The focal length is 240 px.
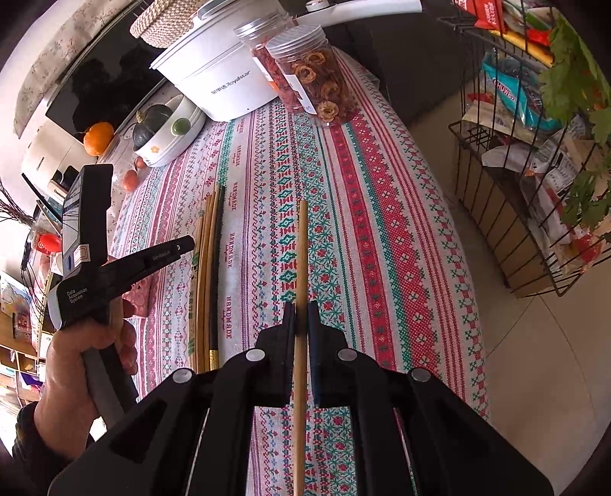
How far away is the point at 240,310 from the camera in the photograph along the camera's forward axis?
0.207m

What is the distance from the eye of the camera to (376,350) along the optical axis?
14.5 centimetres

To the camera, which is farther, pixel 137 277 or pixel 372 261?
pixel 372 261

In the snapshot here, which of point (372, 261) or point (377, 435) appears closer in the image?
point (377, 435)

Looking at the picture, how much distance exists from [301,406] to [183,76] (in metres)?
0.393

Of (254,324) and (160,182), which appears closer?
(254,324)

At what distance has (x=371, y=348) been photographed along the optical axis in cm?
14.7

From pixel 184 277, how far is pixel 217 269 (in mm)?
60

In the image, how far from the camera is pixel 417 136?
1.712ft

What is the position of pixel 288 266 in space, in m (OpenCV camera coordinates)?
(-0.011, 0.012, 0.201)

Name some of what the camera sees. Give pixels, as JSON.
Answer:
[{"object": "wire rack", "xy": [516, 191]}, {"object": "single wooden chopstick", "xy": [303, 244]}]

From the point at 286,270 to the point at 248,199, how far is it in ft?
0.344

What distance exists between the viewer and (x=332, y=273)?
7.17 inches

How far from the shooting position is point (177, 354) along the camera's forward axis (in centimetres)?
22.2

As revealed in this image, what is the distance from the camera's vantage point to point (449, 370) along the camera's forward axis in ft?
0.382

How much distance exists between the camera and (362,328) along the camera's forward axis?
15.6cm

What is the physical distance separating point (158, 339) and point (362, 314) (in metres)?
0.249

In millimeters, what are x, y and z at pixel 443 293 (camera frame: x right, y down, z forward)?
(97, 28, 137)
